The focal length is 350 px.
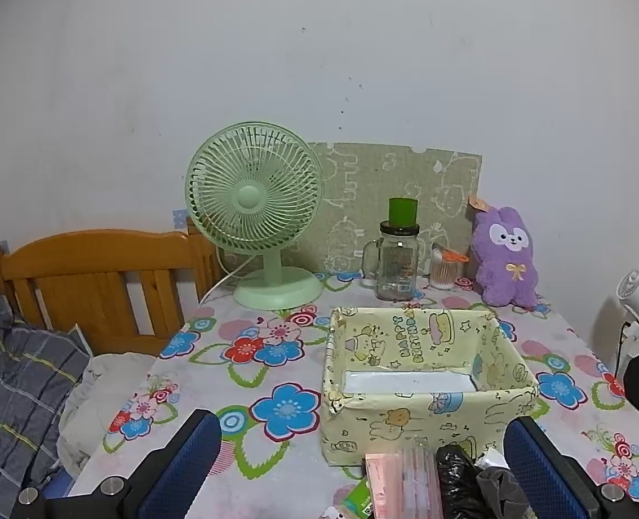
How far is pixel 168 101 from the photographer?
0.68 m

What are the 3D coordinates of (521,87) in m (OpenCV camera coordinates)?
(0.414, -0.396, 0.593)

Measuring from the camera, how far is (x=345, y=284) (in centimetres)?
71.0

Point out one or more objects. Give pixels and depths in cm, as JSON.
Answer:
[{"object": "pink mask pack", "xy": [407, 496], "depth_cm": 21.2}, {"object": "green desk fan", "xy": [257, 214], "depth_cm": 51.3}, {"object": "small container", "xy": [443, 267], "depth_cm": 66.0}, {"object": "yellow cartoon-print fabric box", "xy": [421, 400], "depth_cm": 24.7}, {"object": "purple plush bunny", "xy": [508, 259], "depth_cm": 59.8}, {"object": "black plastic bag", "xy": [460, 490], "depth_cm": 22.0}]

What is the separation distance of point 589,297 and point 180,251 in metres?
1.04

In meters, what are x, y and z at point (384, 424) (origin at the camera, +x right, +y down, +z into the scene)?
(0.052, 0.135, 0.259)

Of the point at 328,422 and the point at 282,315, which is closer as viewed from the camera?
the point at 328,422

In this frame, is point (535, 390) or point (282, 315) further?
point (282, 315)

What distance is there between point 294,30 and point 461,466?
77.4 cm

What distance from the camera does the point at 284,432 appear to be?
0.34 metres

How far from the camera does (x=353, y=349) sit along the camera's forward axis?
40.3 cm

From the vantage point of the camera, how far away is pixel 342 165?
0.70 metres

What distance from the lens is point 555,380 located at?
1.248ft

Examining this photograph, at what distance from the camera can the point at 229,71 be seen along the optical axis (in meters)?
0.65

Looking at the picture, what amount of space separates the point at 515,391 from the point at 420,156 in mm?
545

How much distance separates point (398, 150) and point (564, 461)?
2.241 ft

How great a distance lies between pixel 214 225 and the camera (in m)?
0.53

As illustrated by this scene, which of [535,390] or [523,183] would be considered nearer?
[535,390]
